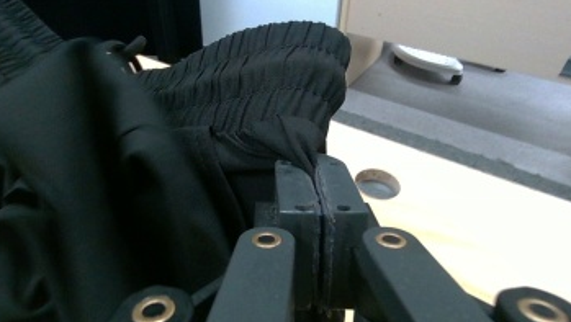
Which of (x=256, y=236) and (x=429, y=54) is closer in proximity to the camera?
(x=256, y=236)

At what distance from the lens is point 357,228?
0.081 metres

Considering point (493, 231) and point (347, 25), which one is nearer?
point (493, 231)

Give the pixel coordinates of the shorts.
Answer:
(94, 169)

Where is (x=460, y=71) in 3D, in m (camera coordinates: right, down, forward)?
(0.844, -0.435, 1.731)

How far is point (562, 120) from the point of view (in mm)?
1530

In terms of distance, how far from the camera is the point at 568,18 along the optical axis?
3.525 feet

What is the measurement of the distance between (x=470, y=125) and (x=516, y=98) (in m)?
0.360

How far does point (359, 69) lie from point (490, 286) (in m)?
1.585

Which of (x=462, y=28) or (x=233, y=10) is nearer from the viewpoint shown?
(x=462, y=28)

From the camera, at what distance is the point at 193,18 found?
154.4 centimetres

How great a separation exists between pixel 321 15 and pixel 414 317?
62.01 inches

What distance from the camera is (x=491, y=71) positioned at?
1.862 m

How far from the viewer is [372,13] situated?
4.557 feet

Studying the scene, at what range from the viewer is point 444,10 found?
1.244 m

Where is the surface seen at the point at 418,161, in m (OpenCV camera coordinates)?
(0.155, 0.000, 0.420)

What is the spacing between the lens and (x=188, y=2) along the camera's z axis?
1.504 metres

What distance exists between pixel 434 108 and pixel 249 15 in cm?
95.8
